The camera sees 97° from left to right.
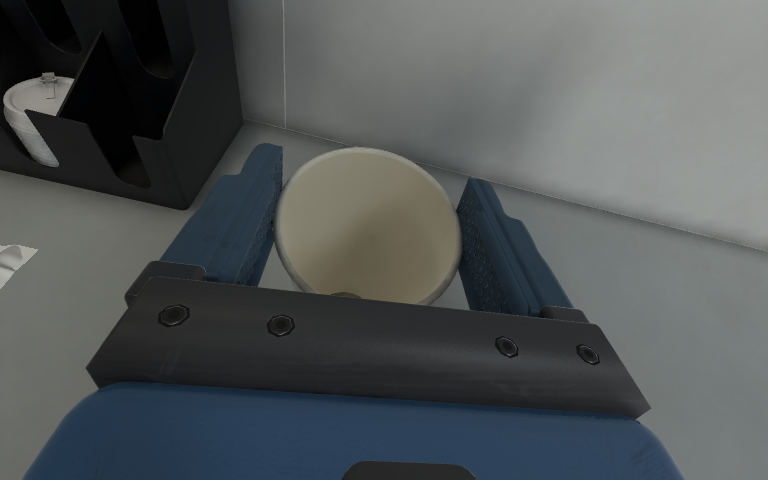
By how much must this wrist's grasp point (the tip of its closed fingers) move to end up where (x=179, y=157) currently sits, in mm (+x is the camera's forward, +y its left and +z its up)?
(245, 235, 74)

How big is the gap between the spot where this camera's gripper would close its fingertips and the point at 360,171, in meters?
0.027

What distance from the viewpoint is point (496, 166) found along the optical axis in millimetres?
592

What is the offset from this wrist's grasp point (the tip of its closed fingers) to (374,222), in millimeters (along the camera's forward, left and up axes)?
(49, 1, -12)

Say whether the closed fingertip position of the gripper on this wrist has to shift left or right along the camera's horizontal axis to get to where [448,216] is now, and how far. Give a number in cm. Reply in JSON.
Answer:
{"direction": "right", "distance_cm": 3.4}

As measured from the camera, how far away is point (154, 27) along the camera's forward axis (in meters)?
0.456

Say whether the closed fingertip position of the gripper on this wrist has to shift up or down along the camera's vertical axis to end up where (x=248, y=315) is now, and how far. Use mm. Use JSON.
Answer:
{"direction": "down", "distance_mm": 36}

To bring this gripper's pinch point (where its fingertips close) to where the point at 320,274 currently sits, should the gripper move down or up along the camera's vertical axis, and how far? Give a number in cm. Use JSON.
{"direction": "down", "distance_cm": 4.5}

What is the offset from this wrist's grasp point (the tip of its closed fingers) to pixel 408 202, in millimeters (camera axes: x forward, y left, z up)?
(27, -18, -2)

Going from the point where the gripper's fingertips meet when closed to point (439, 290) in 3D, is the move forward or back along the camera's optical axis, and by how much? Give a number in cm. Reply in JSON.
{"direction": "back", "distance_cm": 2.6}

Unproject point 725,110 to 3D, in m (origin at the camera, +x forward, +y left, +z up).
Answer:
(0.473, -0.476, 0.181)

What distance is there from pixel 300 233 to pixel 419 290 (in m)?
0.068

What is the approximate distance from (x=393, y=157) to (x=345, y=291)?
0.407 ft

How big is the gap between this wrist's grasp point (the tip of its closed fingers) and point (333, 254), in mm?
79

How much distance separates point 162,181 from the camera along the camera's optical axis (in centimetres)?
40.2

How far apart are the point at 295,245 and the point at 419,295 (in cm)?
6.7

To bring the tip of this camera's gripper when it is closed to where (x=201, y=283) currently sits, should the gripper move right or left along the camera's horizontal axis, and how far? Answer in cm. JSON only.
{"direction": "left", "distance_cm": 3.0}

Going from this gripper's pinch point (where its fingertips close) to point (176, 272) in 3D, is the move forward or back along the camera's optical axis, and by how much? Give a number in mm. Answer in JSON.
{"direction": "back", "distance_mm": 77}

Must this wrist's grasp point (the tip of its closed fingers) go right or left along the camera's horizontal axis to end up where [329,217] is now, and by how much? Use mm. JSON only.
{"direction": "left", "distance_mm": 26}

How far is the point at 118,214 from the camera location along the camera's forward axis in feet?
1.377
